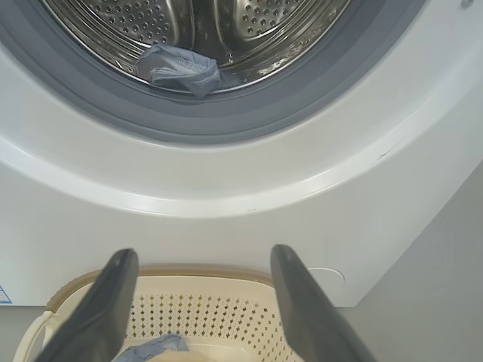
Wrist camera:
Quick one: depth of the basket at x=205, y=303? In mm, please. Roughly 434 mm.
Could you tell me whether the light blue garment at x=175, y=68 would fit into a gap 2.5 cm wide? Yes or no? No.
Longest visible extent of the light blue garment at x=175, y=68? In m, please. Roughly 0.103 m.
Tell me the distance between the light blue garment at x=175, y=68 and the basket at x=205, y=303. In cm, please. Roughly 28.5 cm.
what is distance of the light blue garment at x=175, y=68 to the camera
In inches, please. Roughly 12.9 in.
